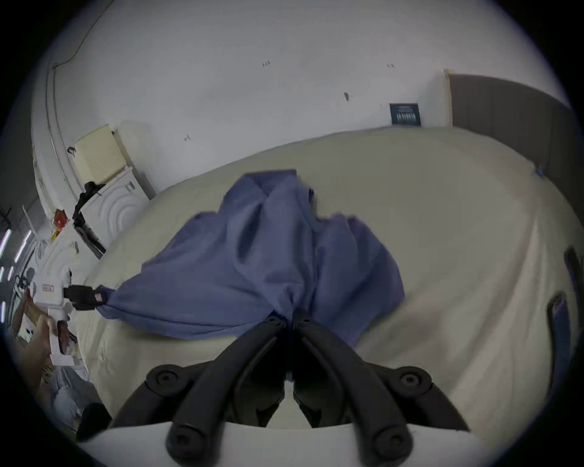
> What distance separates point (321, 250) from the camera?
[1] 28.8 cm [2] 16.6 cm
2
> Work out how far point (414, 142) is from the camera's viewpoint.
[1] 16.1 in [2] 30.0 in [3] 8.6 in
1
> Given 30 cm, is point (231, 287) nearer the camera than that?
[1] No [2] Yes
2
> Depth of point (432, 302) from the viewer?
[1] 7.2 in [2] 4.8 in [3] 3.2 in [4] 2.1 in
2
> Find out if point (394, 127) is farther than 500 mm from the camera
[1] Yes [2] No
1
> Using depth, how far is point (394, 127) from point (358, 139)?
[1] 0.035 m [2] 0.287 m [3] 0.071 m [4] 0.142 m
2
